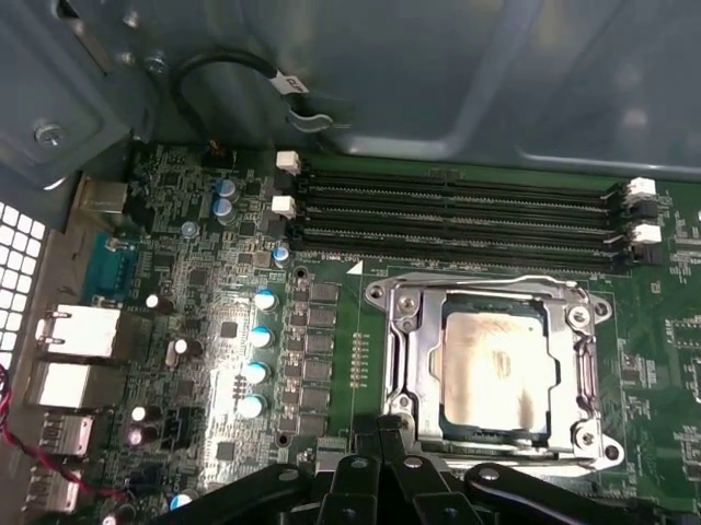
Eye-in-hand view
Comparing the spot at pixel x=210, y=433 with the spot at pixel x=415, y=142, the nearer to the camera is the spot at pixel x=210, y=433.
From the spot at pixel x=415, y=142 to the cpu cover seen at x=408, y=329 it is 8.3 centimetres.
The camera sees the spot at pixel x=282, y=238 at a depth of 17.2 centimetres.
